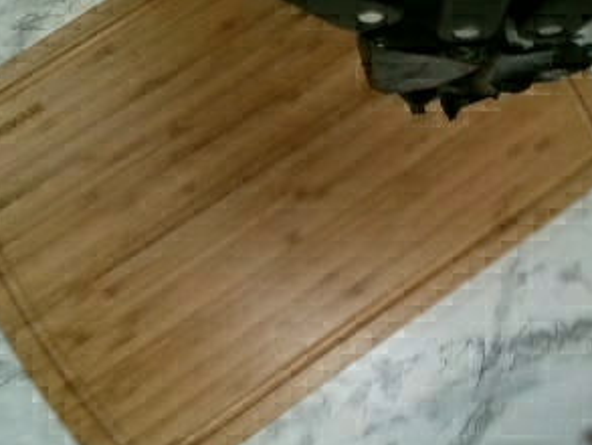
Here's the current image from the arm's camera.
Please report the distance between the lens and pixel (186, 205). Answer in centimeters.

41.5 centimeters.

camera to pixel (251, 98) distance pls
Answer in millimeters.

424 millimeters.

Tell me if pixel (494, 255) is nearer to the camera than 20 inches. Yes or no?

Yes.

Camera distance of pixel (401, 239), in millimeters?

411 millimeters.

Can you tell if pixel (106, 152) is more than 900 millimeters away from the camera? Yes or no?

No.

